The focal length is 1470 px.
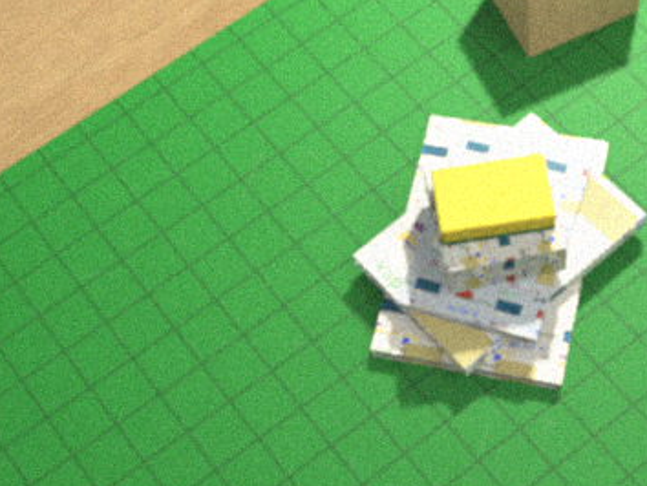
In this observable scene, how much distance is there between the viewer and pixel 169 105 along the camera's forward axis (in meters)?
1.462

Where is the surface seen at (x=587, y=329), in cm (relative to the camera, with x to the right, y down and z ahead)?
(23.4, 7.7, 129.4)

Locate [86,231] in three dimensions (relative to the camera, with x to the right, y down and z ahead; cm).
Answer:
(-22.3, -1.1, 140.6)

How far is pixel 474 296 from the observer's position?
1.277 m

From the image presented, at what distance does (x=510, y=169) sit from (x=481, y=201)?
1.60 inches

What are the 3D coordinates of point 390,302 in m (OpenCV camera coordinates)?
(0.060, 0.053, 1.316)

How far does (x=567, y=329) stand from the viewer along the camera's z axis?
1.282 metres

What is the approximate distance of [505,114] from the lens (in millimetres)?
1409

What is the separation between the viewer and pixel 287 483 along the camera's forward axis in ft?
4.148

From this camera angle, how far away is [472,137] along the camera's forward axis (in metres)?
1.352

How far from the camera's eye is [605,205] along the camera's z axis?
4.315 ft

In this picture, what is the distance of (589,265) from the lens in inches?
50.98

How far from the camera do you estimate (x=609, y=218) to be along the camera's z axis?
130.9cm
